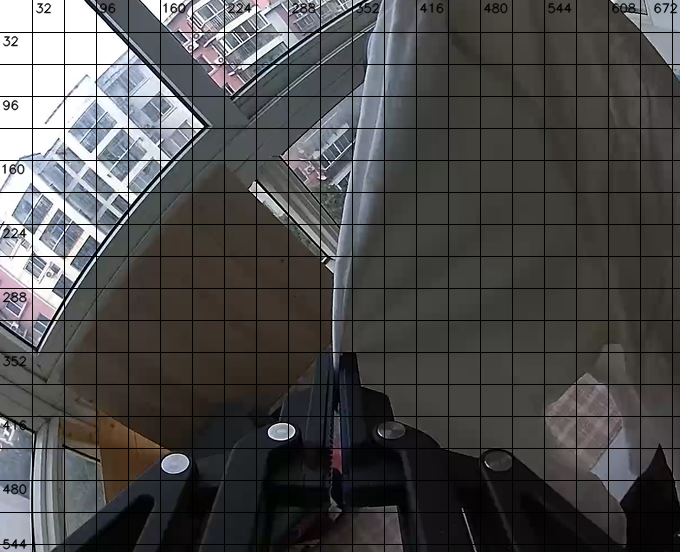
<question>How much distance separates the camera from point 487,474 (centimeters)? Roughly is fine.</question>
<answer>6 centimeters</answer>
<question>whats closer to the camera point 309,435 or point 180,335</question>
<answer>Point 309,435</answer>
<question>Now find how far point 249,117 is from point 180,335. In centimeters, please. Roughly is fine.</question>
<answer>46 centimeters</answer>
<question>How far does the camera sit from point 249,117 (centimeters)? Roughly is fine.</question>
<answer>63 centimeters</answer>
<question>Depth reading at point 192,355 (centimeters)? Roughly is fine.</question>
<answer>66 centimeters</answer>
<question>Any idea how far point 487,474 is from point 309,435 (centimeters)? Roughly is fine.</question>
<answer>4 centimeters</answer>
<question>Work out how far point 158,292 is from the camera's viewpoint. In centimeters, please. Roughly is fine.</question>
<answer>60 centimeters</answer>
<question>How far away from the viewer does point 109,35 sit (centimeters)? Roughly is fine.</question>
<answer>41 centimeters</answer>
